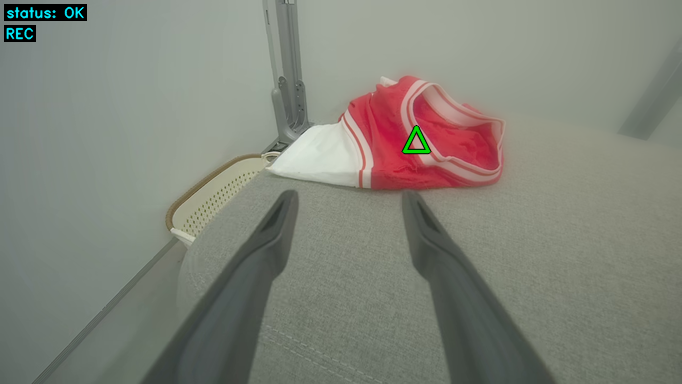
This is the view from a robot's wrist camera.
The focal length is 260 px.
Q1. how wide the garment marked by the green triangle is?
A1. Roughly 25.5 cm

